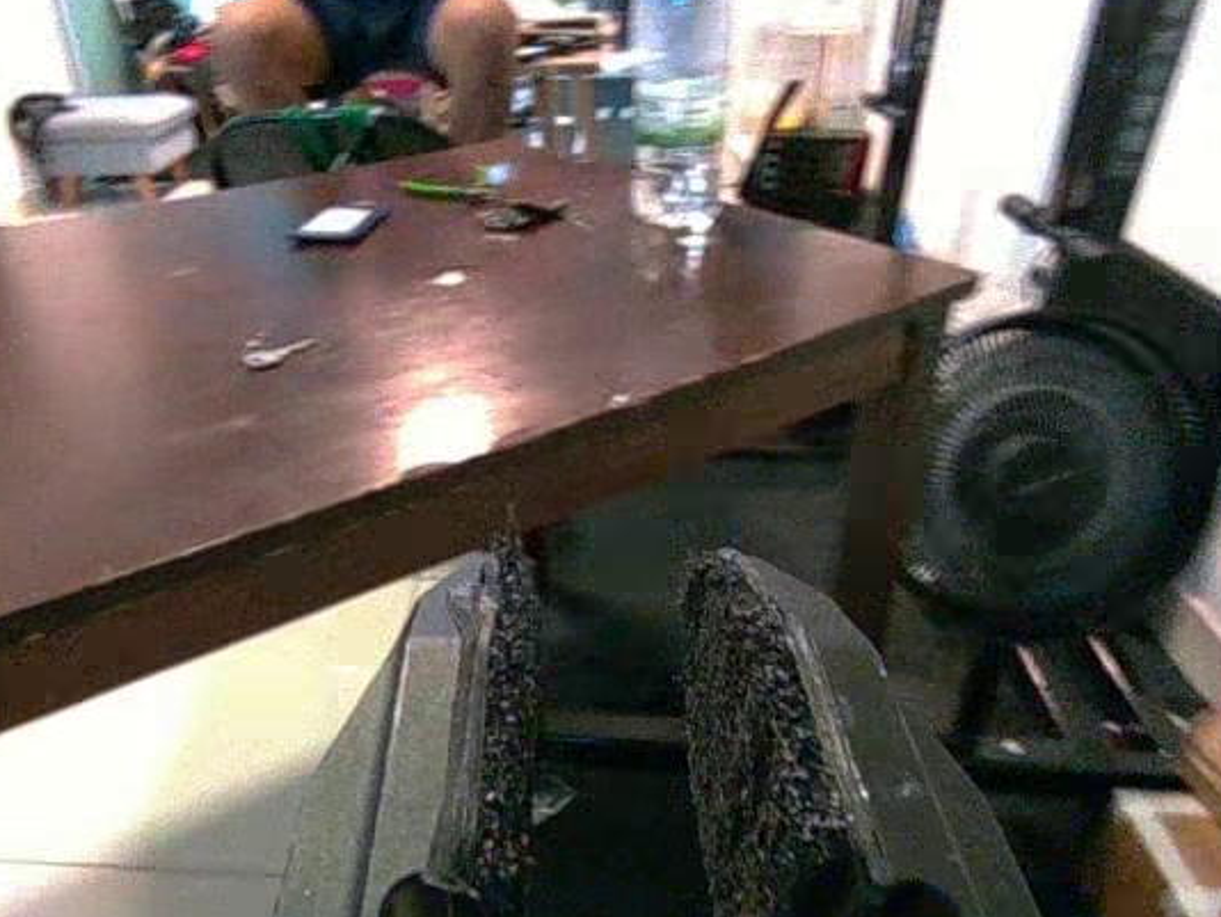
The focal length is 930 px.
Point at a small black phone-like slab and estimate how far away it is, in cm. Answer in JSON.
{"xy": [341, 220], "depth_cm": 85.1}
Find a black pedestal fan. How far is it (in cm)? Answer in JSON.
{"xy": [1071, 472], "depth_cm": 83.9}
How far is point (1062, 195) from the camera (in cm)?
103.5
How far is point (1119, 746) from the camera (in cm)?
92.4
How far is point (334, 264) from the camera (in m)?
0.763
